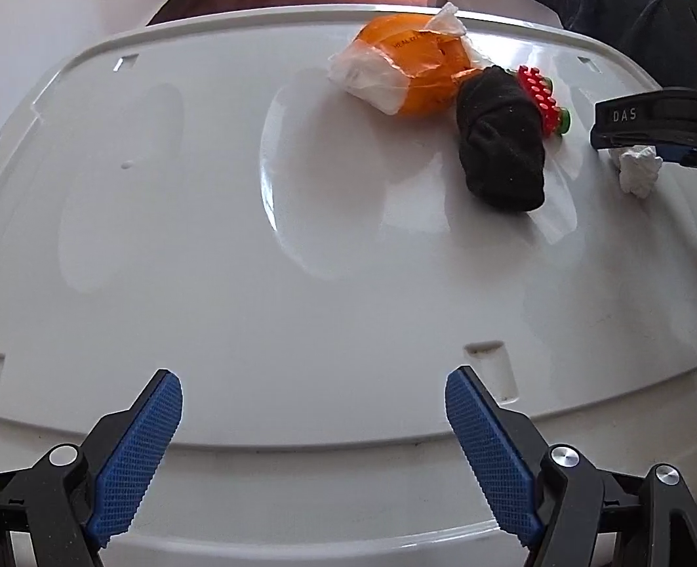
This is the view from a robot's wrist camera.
| closer to camera (the spot at (527, 214) vs the spot at (208, 543)) | The spot at (208, 543). |
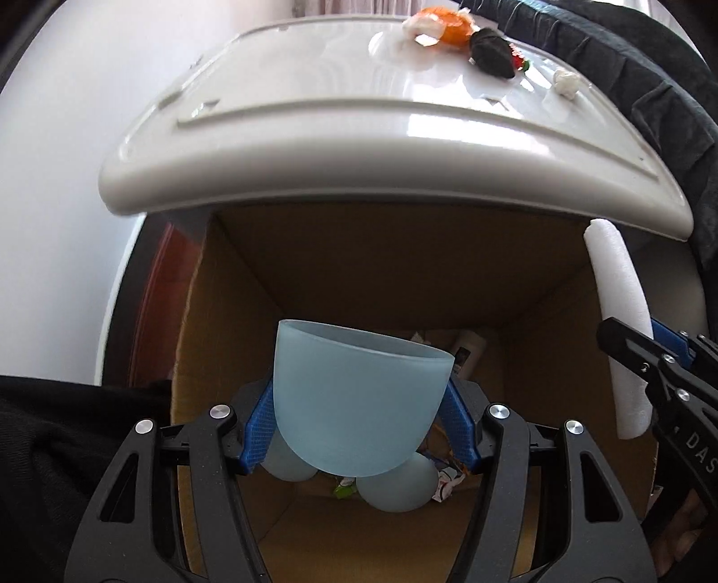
| closer to camera (the spot at (477, 172) vs the spot at (481, 293)) | The spot at (477, 172). |
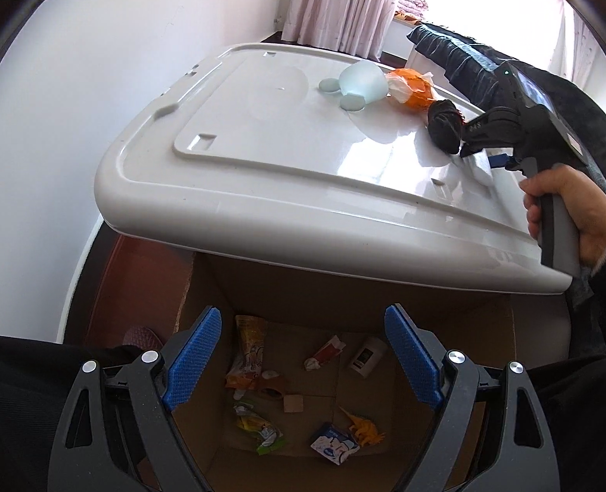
| closer to camera (the spot at (309, 115) vs the spot at (212, 136)) | The spot at (212, 136). |
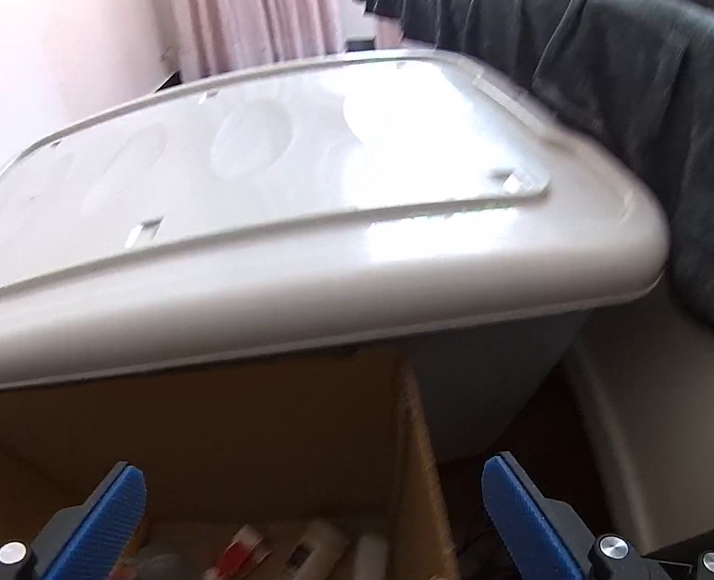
| closer to camera (the spot at (463, 280) vs the spot at (225, 555)) | The spot at (463, 280). |
